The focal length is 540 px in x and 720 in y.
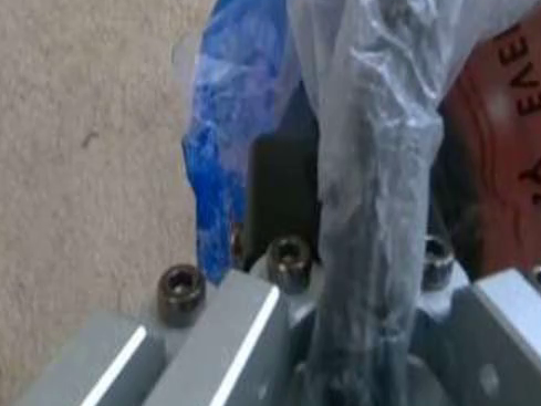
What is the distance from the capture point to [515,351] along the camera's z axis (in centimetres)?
8.2

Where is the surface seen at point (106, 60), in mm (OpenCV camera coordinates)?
(-133, -87, 435)

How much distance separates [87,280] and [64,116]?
9.5 centimetres

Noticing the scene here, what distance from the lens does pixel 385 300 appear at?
97 millimetres

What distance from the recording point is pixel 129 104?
0.445 metres

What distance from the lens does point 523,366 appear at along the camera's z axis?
0.080 meters

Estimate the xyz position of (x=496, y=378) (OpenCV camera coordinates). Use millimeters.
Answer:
(36, 21, 88)

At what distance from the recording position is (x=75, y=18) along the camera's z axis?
0.422m

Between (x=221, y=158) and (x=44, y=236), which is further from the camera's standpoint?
(x=44, y=236)

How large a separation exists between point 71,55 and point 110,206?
9.3 cm

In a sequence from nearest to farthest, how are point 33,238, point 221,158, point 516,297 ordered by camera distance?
point 516,297 < point 221,158 < point 33,238

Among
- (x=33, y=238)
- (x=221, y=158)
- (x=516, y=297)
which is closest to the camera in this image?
(x=516, y=297)

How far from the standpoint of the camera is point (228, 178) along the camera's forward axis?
0.164 metres

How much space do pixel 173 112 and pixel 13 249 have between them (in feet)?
0.497

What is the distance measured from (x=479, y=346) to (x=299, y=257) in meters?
0.034

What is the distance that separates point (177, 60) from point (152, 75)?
0.026 m

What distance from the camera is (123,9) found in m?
0.446

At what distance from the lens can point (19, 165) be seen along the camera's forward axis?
15.40 inches

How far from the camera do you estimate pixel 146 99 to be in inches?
17.87

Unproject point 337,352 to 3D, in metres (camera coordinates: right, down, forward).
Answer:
(0.012, 0.019, 0.098)

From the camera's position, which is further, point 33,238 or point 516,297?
point 33,238

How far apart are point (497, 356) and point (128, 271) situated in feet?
1.241
